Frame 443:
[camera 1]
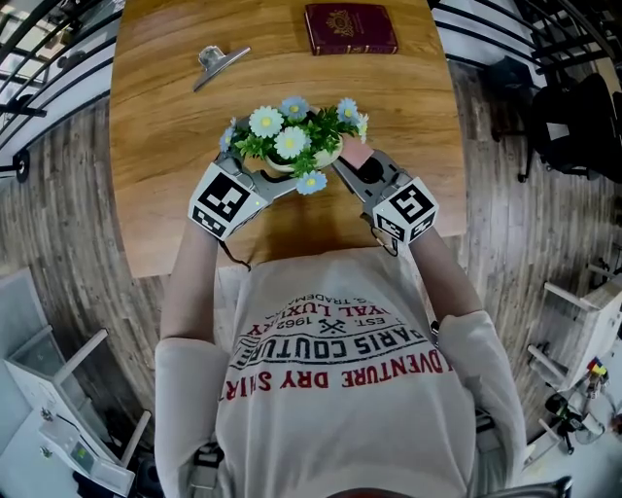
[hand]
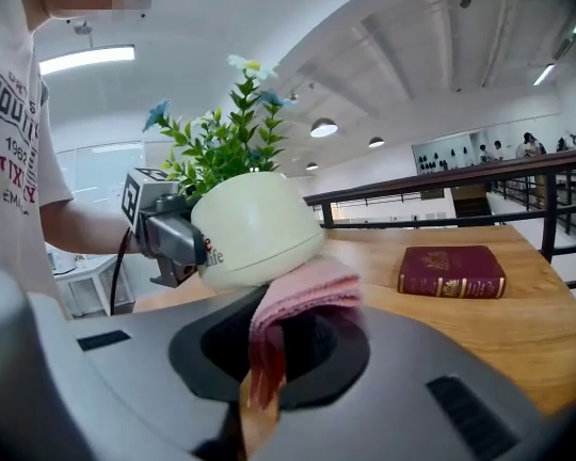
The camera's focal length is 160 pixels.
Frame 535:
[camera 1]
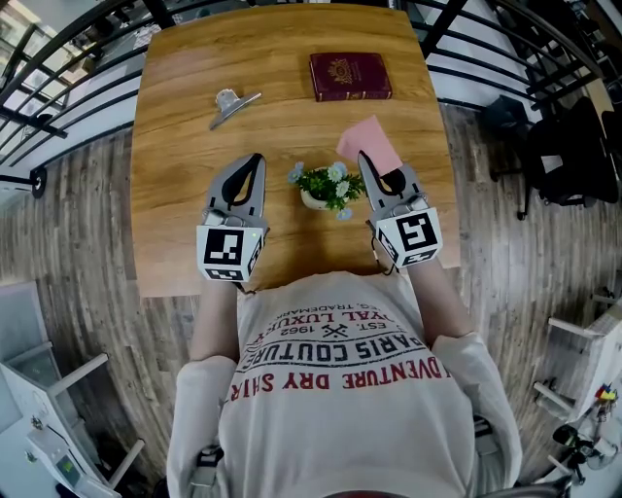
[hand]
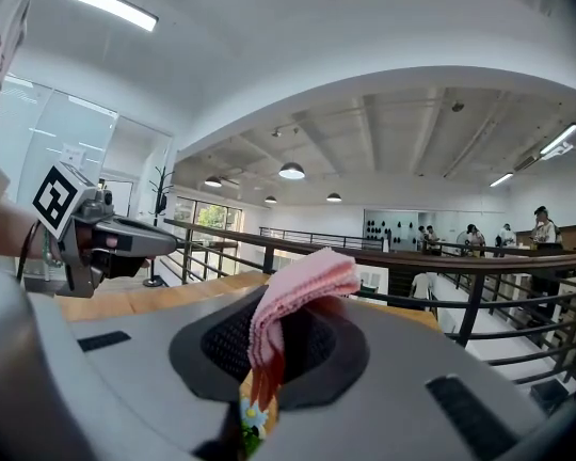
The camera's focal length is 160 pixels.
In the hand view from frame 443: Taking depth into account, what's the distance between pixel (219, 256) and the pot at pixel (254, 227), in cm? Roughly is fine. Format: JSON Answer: {"answer_cm": 3}
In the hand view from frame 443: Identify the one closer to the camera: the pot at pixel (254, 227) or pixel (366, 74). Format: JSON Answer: {"answer": "pot at pixel (254, 227)"}
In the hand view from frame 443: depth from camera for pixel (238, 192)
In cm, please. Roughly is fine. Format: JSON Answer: {"answer_cm": 11}
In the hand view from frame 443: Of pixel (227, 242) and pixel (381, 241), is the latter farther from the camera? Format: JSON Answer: {"answer": true}
